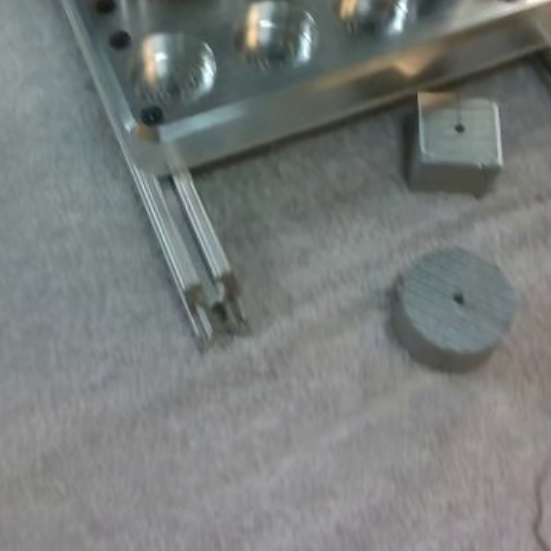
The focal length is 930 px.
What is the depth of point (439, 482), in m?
0.401
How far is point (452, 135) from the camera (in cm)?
44.9
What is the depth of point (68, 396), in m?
0.416
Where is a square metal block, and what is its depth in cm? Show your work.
Position in the image: (455, 158)
Opposite edges: (454, 192), (461, 99)
Size in the image = √((461 − 454)² + (192 − 99)²) = 93 px
Actual size ≈ 4.6 cm
Depth = focal length × actual size / size in the image = 930 × 4.6 / 93 = 46.0 cm
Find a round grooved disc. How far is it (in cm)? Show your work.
Position in the image: (455, 306)
Opposite edges: (427, 366), (478, 257)
Size in the image = √((478 − 427)² + (366 − 257)²) = 120 px
Actual size ≈ 5.3 cm
Depth = focal length × actual size / size in the image = 930 × 5.3 / 120 = 41.1 cm
